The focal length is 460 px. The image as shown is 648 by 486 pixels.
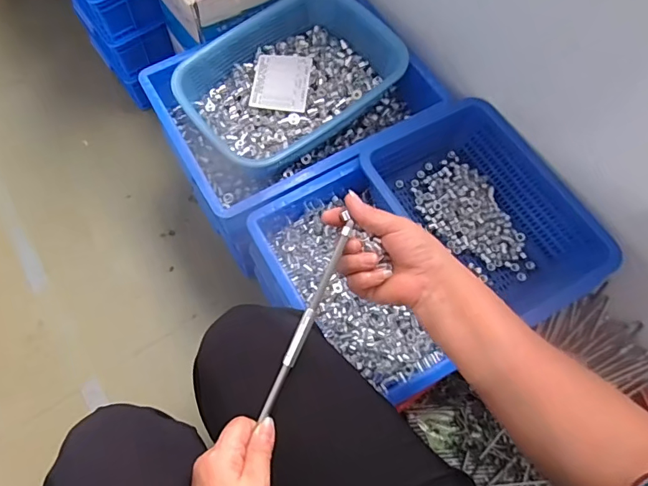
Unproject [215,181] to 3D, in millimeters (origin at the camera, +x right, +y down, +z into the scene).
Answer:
(-181, -101, 736)

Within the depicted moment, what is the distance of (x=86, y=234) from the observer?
93.8 centimetres

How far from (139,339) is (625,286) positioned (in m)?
0.809

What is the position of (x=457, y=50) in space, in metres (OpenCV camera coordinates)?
(0.200, -0.298, 0.737)

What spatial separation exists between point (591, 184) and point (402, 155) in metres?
0.253

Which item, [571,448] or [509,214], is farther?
[509,214]

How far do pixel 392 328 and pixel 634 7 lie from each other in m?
0.454

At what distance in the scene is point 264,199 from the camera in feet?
2.127

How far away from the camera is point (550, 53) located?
63.6cm

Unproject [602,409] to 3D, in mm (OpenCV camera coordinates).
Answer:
(202, 123, 376)

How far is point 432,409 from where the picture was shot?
753 millimetres

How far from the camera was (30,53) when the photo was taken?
1100 millimetres

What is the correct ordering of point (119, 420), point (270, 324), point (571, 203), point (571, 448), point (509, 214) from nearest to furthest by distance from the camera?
point (571, 448) < point (119, 420) < point (270, 324) < point (571, 203) < point (509, 214)

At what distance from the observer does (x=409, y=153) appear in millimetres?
732

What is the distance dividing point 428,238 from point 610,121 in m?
0.344

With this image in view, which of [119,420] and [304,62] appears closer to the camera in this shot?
[119,420]

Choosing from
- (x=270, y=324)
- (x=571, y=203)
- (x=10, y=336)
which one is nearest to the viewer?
(x=270, y=324)

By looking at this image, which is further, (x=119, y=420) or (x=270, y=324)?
(x=270, y=324)

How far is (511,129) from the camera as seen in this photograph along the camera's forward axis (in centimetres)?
71.8

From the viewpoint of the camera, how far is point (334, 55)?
804 mm

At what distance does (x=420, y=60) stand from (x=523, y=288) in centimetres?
39.4

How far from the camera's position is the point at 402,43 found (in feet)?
2.420

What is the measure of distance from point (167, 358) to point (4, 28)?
1016 millimetres
